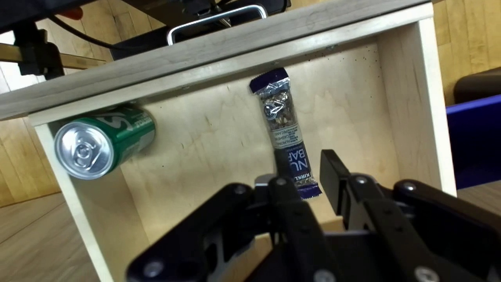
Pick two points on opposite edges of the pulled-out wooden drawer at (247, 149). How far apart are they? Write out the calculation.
Actual size ≈ 36.5 cm
Endpoints: (66, 199), (443, 97)
Size in the image = √((443 - 66)² + (199 - 97)²) = 391 px
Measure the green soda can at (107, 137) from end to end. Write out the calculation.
Actual size ≈ 10.6 cm
Endpoints: (59, 162), (150, 116)
Size in the image = √((150 - 59)² + (162 - 116)²) = 102 px
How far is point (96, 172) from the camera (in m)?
0.26
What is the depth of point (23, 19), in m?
0.26
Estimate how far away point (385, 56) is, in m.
0.32
